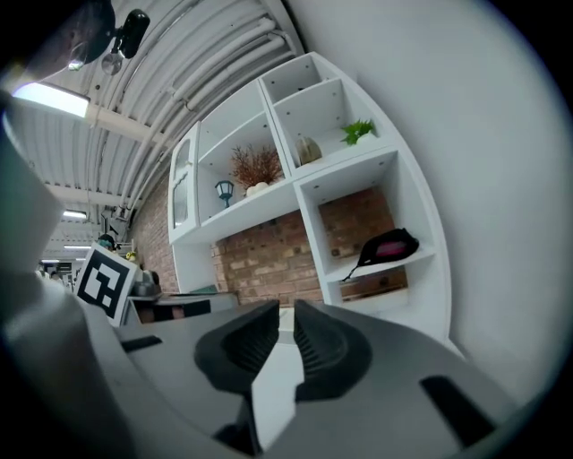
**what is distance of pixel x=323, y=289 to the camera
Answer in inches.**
11.4 in

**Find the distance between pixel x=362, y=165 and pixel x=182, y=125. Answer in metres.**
1.704 m

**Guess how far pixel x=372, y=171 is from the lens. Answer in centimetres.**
33.2 cm

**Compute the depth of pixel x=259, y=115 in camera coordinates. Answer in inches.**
16.0 in

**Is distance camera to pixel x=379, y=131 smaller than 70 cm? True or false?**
true

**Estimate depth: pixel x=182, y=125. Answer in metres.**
0.972 m

